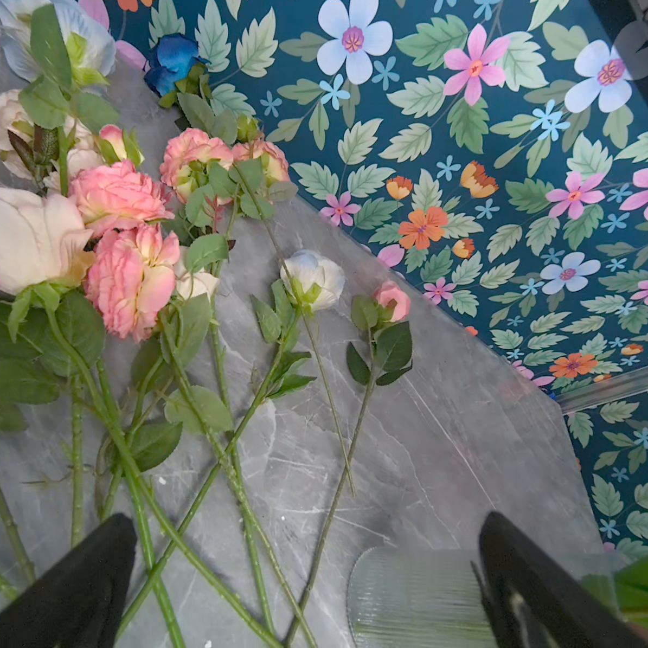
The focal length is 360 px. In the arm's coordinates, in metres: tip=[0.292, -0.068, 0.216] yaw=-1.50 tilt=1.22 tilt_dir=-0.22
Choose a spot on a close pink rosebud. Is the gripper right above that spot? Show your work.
Close pink rosebud: pixel (390, 296)
Going straight down, the gripper lands at: (111, 581)
Error right in the picture ≈ 0.249 m
Error up in the picture ≈ 0.314 m
Picture right, in the arm's axes = (cos(yaw), sin(yaw)) = (cos(-1.50), sin(-1.50)) = (0.071, -0.997)
Picture up, in the arm's axes = (-sin(yaw), cos(yaw)) = (0.997, 0.071)
Move = error right × picture right + error up × picture up = 0.249 × (0.071, -0.997) + 0.314 × (0.997, 0.071) = (0.331, -0.226) m
New position = tip + move = (0.292, -0.068) + (0.331, -0.226) = (0.623, -0.294) m
Distance to move = √(0.331² + (-0.226)²) = 0.401 m
Lined up (within 0.02 m)? 0.401 ≥ 0.02, so no
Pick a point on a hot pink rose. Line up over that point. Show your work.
Hot pink rose: pixel (115, 192)
Going straight down, the gripper lands at: (111, 581)
Error right in the picture ≈ -0.082 m
Error up in the picture ≈ 0.198 m
Picture right, in the arm's axes = (cos(yaw), sin(yaw)) = (cos(-1.50), sin(-1.50)) = (0.071, -0.997)
Picture up, in the arm's axes = (-sin(yaw), cos(yaw)) = (0.997, 0.071)
Move = error right × picture right + error up × picture up = -0.082 × (0.071, -0.997) + 0.198 × (0.997, 0.071) = (0.192, 0.096) m
New position = tip + move = (0.292, -0.068) + (0.192, 0.096) = (0.484, 0.028) m
Distance to move = √(0.192² + 0.096²) = 0.215 m
Lined up already (within 0.02 m)? 0.215 ≥ 0.02, so no
